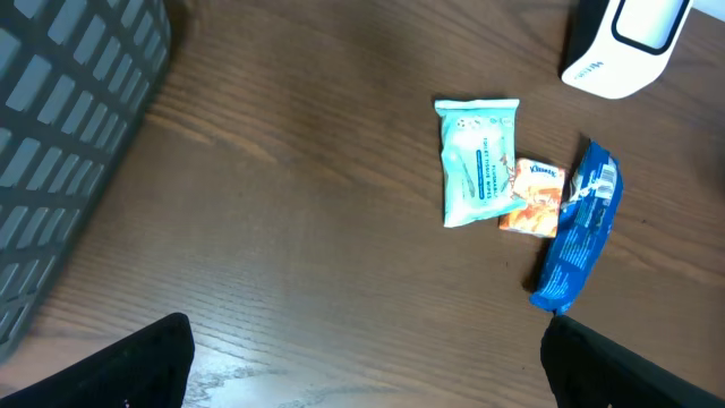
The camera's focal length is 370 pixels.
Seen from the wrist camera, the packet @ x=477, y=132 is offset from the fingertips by 11 centimetres right.
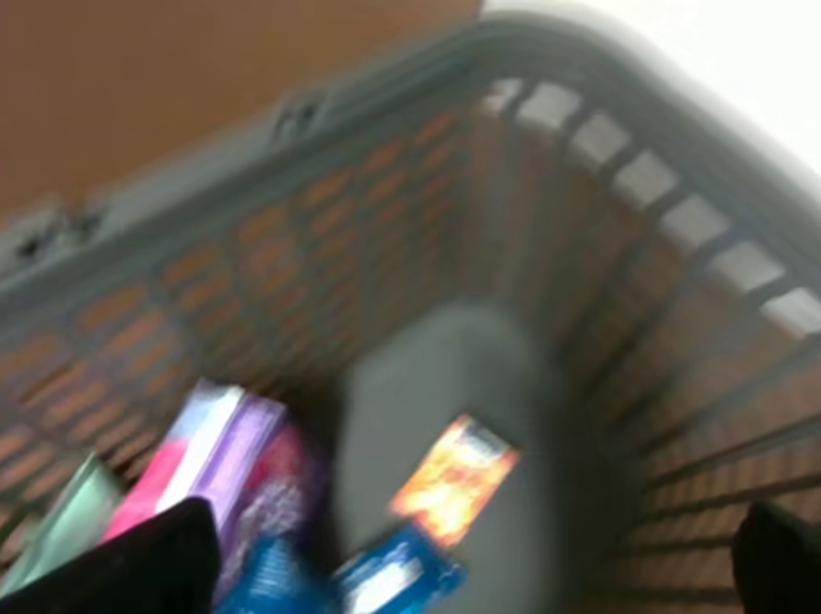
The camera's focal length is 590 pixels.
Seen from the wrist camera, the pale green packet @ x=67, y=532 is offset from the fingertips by 20 centimetres left.
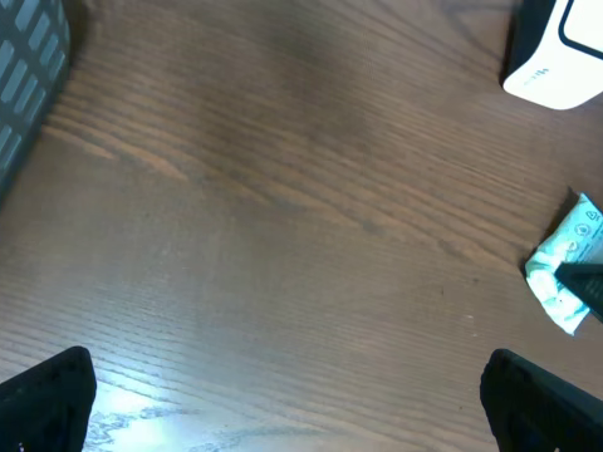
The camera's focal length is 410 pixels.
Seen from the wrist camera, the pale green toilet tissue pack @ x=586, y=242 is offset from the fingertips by 30 centimetres right.
